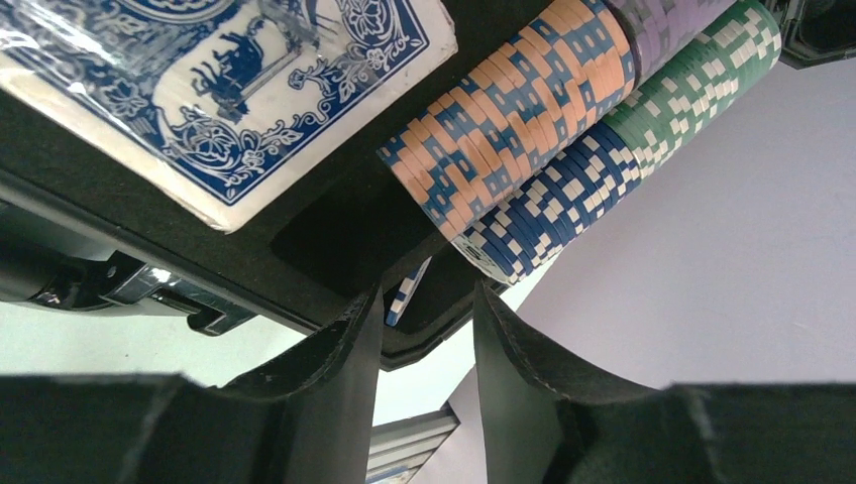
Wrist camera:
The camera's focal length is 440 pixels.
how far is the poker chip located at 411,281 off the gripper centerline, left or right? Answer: left 0.6 cm
